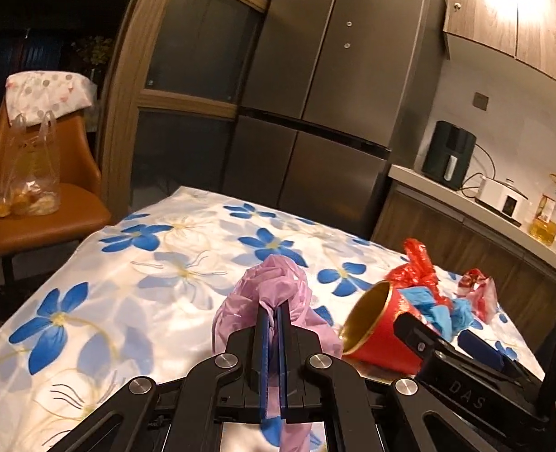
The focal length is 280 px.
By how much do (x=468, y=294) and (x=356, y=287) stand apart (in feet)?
0.80

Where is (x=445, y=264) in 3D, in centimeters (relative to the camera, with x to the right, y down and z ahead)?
(63.5, 14.0, 90.1)

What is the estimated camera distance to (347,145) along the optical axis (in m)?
0.94

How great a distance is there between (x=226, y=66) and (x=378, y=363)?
1.33m

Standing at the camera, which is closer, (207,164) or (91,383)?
(91,383)

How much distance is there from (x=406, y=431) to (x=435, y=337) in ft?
0.35

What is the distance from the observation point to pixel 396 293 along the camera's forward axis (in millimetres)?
219

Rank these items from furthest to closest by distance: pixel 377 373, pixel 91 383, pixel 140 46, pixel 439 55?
pixel 439 55 > pixel 140 46 > pixel 377 373 > pixel 91 383

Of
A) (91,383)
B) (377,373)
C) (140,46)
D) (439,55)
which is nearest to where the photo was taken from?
(91,383)

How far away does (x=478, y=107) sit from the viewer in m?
1.11

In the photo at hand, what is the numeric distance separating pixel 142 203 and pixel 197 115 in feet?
1.48

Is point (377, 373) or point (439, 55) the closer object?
point (377, 373)

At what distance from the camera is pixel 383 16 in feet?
2.40

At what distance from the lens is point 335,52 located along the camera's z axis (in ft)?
2.88

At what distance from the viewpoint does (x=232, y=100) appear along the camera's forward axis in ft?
4.09

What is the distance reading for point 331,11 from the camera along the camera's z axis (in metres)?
0.84

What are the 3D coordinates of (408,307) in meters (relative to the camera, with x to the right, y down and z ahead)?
(0.114, 0.069, 0.213)

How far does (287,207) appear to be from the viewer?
1.13 metres

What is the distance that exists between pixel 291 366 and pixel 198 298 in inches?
7.29

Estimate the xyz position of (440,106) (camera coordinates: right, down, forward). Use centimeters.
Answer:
(90.3, -67.8, 123.6)

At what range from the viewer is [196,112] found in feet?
3.58

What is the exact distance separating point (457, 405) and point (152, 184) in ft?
3.97

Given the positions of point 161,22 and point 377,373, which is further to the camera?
point 161,22
